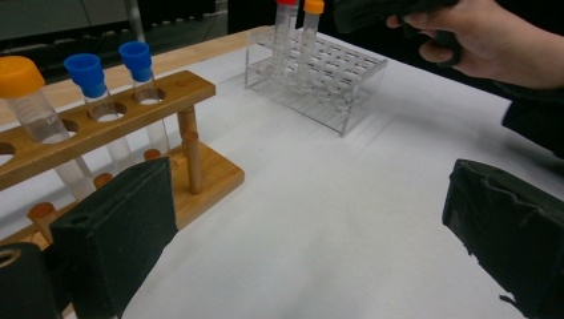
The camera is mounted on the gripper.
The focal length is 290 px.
From the camera's point of view, which is nearer: the point at (452, 52) or the point at (181, 15)?
the point at (452, 52)
is the point at (466, 113) further away than 20 centimeters from cam
Reply YES or NO.
YES
Tell me if the point at (250, 305) is beyond 37 centimeters from the camera. Reply YES or NO.
NO
Give me the range from the camera to the point at (29, 255). Use cm.
4.8 centimeters
